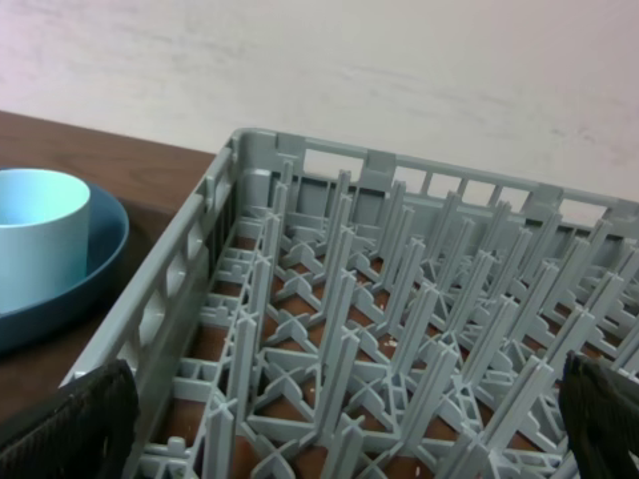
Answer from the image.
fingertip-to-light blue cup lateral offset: 220 millimeters left.
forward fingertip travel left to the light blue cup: 198 millimeters.
